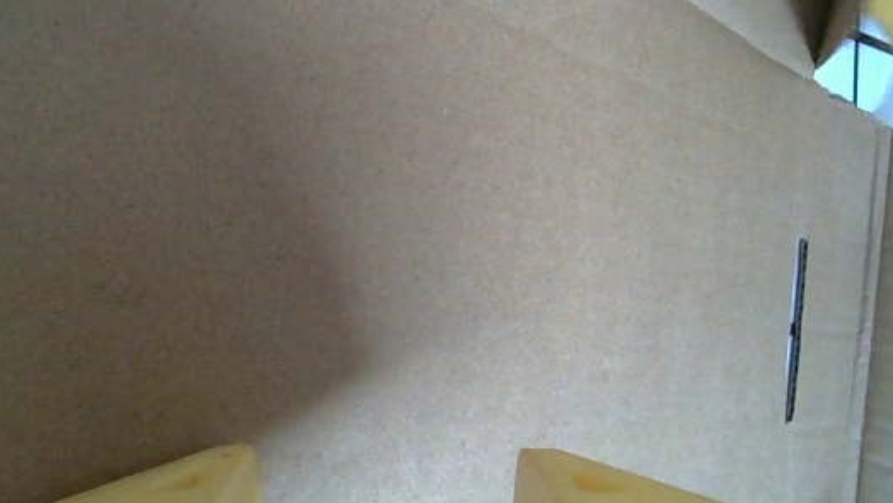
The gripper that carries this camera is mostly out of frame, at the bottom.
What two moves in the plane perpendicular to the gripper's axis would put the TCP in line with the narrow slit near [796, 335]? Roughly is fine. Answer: 13 centimeters to the right / 5 centimeters down
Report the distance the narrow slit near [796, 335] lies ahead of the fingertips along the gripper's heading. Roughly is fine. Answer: 11 centimeters
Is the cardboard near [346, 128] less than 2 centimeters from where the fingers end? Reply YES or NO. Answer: NO
